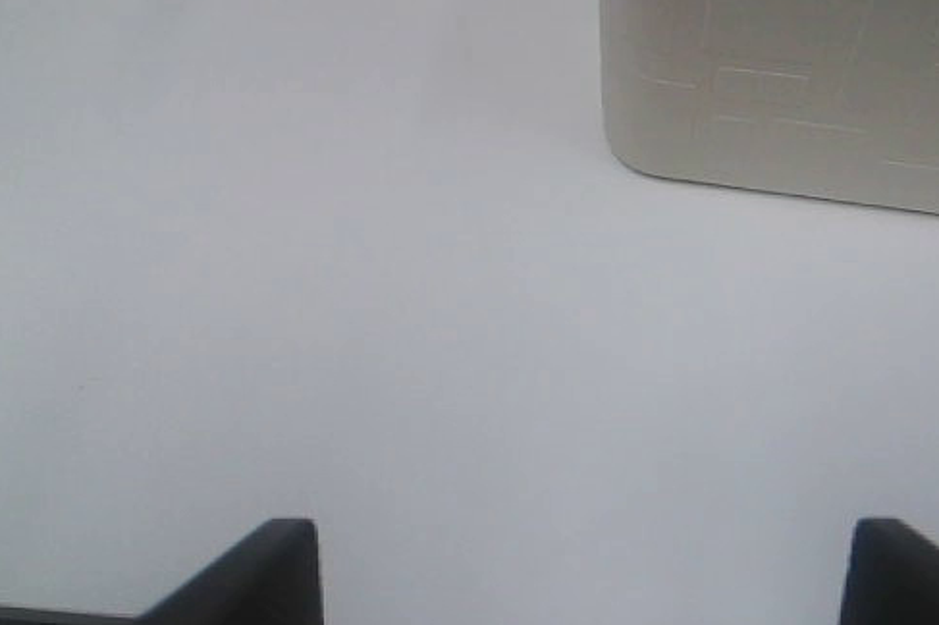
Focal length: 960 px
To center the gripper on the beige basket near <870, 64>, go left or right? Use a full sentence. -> Aligning the TCP with the beige basket near <870, 64> requires a shift to the right.
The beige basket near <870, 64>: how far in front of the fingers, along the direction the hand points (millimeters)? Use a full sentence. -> The gripper's remaining advance to be level with the beige basket near <870, 64> is 254 millimeters.
